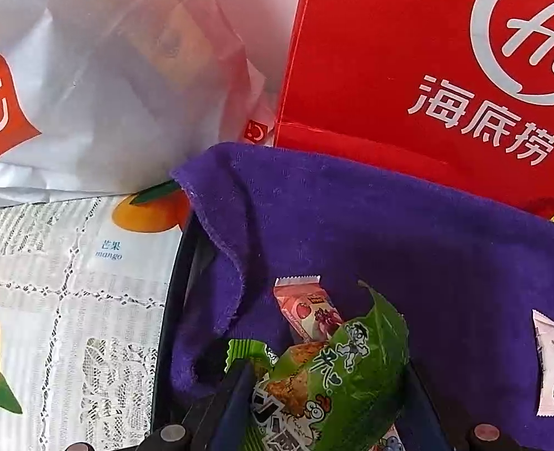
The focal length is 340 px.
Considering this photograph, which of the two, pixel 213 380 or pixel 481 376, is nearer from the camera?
pixel 213 380

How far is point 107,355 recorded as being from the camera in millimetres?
147

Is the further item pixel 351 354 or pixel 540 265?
pixel 540 265

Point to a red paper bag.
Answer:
(500, 45)

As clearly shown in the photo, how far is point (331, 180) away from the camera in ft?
0.619

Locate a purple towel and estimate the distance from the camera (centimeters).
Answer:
(389, 239), 19.9 centimeters

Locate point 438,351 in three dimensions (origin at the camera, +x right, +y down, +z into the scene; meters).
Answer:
(0.090, 0.069, 0.166)

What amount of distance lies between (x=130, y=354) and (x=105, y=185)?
9.6 cm

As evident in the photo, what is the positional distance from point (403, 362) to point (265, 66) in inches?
9.49

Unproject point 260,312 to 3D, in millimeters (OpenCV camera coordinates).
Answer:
(-9, 43, 168)

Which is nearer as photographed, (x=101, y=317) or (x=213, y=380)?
(x=213, y=380)

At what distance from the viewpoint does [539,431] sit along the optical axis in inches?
5.32

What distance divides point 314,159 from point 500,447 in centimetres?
16.2

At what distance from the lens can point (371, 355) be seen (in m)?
0.097

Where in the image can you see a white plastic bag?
(30, 62)

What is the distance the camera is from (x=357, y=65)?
0.486ft

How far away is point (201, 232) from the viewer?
165 mm

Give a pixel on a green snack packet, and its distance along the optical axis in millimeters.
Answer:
[329, 405], 93 millimeters

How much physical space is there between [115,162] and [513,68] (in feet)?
0.678

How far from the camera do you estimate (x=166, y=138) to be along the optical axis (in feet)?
0.564

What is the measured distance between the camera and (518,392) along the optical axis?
5.99 inches

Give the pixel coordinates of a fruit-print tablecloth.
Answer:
(30, 311)
